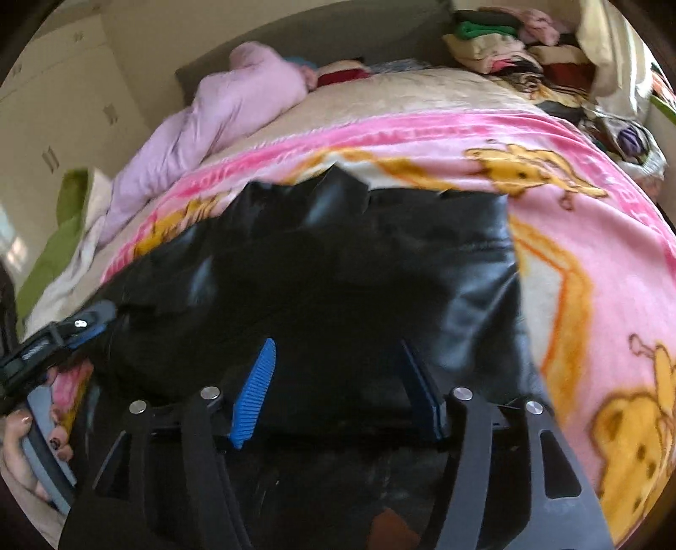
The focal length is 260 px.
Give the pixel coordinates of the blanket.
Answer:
[592, 254]

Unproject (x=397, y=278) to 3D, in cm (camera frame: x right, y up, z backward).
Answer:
(4.0, -0.1, -16.7)

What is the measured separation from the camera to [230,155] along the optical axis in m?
0.66

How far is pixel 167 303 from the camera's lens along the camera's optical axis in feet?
0.71

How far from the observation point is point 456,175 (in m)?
0.28

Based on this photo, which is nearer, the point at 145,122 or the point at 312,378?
the point at 312,378

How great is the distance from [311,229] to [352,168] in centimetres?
18.0

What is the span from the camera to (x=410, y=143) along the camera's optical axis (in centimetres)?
37.9

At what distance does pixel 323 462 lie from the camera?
12.9 centimetres

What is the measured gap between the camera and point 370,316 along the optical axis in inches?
6.27

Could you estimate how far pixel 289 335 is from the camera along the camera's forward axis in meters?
0.17

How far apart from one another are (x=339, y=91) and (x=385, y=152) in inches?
34.93

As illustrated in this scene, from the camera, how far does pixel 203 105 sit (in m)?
0.64

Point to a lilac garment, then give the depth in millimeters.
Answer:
[220, 110], 653 millimeters

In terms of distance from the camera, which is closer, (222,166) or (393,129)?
(393,129)

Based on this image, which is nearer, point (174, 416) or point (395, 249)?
point (174, 416)

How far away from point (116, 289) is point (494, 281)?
45.7 cm

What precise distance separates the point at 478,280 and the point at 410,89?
0.94 m

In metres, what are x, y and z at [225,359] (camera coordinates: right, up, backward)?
(-0.084, -0.062, -0.178)
